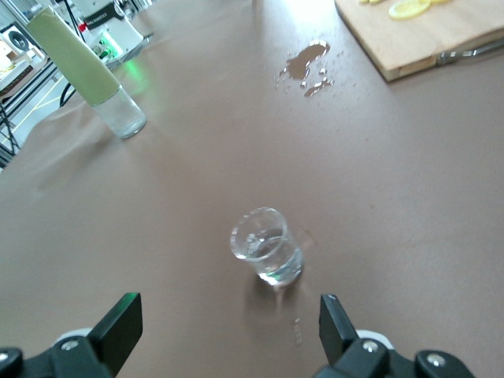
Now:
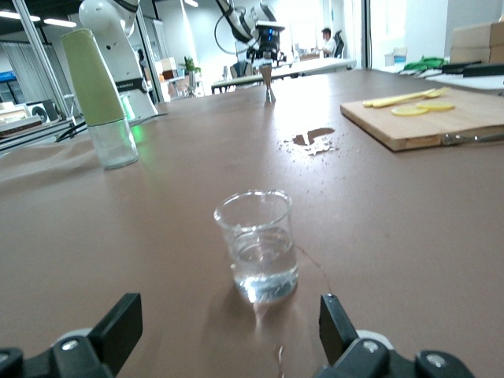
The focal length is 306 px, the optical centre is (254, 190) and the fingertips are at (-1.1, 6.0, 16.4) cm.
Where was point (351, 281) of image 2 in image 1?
[348, 260]
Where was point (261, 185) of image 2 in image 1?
[265, 148]
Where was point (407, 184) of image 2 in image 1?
[397, 134]
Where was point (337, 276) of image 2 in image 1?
[336, 255]
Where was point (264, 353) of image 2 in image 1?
[285, 325]
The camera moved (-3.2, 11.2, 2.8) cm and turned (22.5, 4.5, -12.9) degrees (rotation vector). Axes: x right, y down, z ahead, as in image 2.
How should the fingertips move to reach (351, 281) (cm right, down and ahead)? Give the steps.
Same point in image 1: (348, 260)
Lens distortion: small
With the camera's turn undone = (348, 260) rotated by (-22.5, -4.5, 12.9) degrees = (302, 425)
Disparity in y = 425 - 281 = 144 px
Pixels from centre = 425 - 190 = 235 px
Depth = (focal length * move down - pixels from centre * move ahead) / disparity = (306 * 11.2 - 235 * 2.8) / 144 = (3427.2 - 658) / 144 = 2769.2 / 144 = 19.2 cm
Right of the camera = (x - centre x) * depth / focal length = (351 - 254) * 19.2 / 306 = 6.1 cm
Down from the camera = (y - centre y) * depth / focal length = (281 - 190) * 19.2 / 306 = 5.7 cm
Offset = (right, down, depth) - fingertips = (6.1, 5.7, 19.2) - (-1.1, 6.0, 16.4) = (7.2, -0.3, 2.8) cm
Between the fingers? no
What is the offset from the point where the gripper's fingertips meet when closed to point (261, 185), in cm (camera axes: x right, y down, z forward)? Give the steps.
Same point in image 1: (265, 148)
Lens distortion: small
With the camera's turn undone = (265, 148) rotated by (-22.5, -4.5, 12.9) degrees = (236, 270)
Disparity in y = 270 - 185 = 85 px
Pixels from centre = 270 - 190 = 80 px
Depth = (focal length * move down - pixels from centre * move ahead) / disparity = (306 * 11.2 - 80 * 2.8) / 85 = (3427.2 - 224) / 85 = 3203.2 / 85 = 37.7 cm
Right of the camera = (x - centre x) * depth / focal length = (261 - 254) * 37.7 / 306 = 0.9 cm
Down from the camera = (y - centre y) * depth / focal length = (185 - 190) * 37.7 / 306 = -0.6 cm
Offset = (right, down, depth) - fingertips = (0.9, -0.6, 37.7) - (-1.1, 6.0, 16.4) = (2.0, -6.6, 21.3) cm
Between the fingers? no
